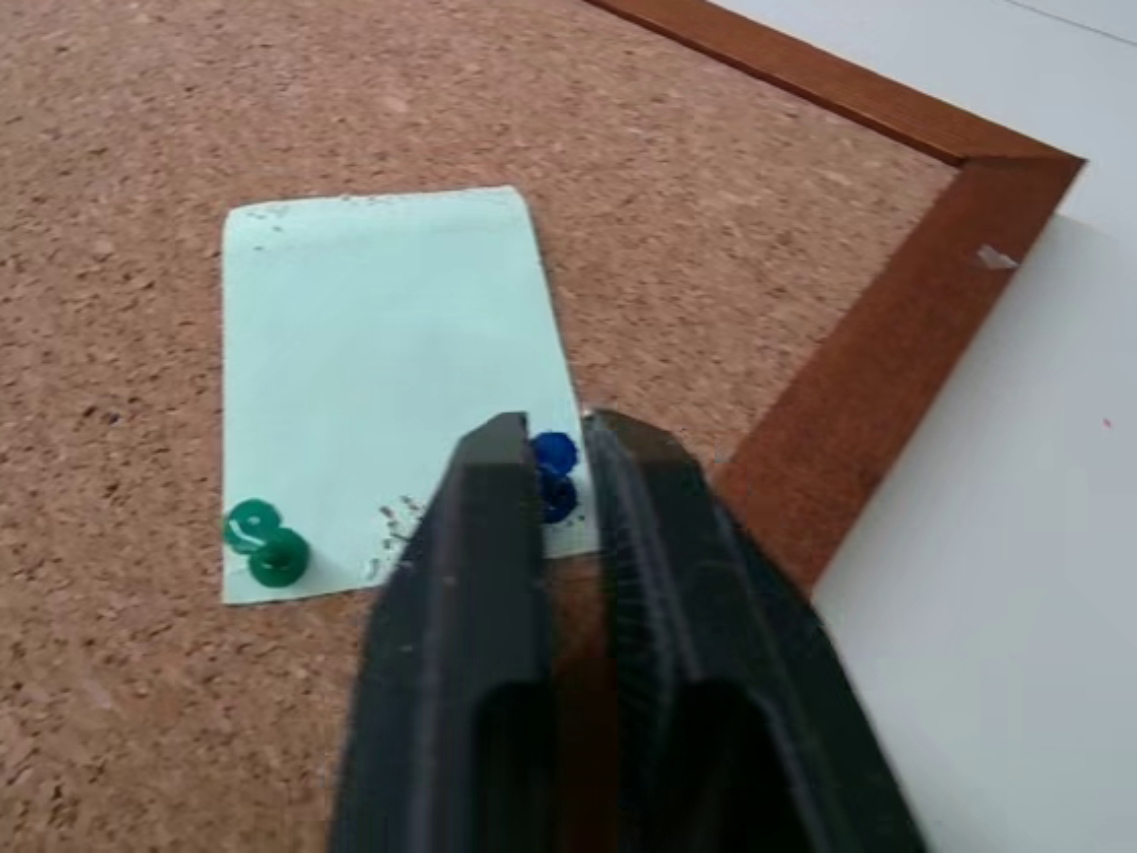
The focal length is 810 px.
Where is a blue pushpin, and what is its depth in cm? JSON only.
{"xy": [555, 472], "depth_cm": 10.5}
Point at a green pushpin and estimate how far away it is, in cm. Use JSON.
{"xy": [262, 543], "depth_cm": 9.5}
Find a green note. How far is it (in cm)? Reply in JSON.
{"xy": [382, 366], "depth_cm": 12.1}
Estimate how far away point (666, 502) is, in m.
0.076
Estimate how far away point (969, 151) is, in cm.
15.8
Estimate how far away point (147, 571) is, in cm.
10.1
